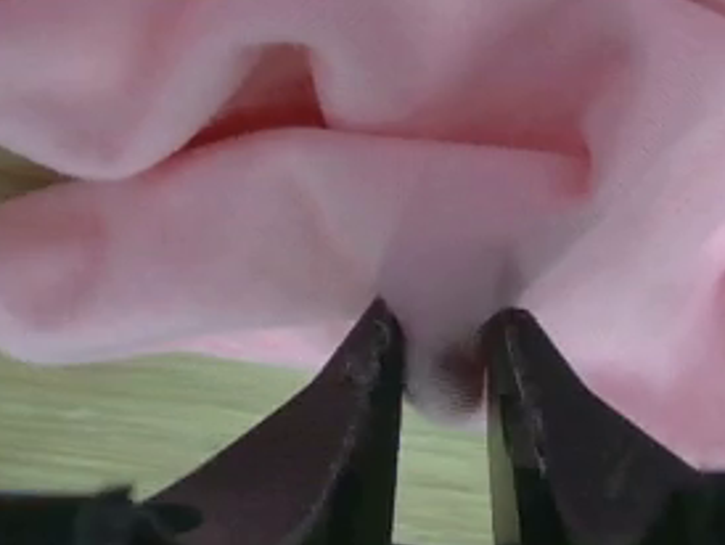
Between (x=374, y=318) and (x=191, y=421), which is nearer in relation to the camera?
(x=374, y=318)

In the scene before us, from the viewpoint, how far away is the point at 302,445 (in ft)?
0.313

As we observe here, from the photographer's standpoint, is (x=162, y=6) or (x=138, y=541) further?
(x=162, y=6)

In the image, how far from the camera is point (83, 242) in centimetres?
16.3

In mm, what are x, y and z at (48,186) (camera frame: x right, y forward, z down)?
(-53, 184, -15)

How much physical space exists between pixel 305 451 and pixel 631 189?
73mm

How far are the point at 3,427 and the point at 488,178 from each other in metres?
0.135

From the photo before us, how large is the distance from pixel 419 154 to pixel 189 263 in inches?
1.51

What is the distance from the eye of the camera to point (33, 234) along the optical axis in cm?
16.6

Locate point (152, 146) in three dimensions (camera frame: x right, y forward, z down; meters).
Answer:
(-0.030, 0.153, -0.018)

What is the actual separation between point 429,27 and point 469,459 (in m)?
0.121

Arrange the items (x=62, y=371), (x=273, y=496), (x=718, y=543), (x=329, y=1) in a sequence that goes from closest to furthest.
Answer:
1. (x=718, y=543)
2. (x=273, y=496)
3. (x=329, y=1)
4. (x=62, y=371)

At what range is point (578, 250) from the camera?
15.3cm

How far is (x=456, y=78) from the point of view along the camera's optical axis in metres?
0.144

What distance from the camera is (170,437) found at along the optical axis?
0.762ft

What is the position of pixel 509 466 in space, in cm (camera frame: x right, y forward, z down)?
(1.3, 9.2, 1.7)

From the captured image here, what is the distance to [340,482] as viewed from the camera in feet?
0.281

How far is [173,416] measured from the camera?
227 millimetres

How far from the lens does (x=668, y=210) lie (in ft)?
0.495

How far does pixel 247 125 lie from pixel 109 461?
11.0 cm

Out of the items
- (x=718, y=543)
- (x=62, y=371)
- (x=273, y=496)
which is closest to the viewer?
(x=718, y=543)

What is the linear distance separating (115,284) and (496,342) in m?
0.063

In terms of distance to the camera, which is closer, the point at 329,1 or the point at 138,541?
the point at 138,541
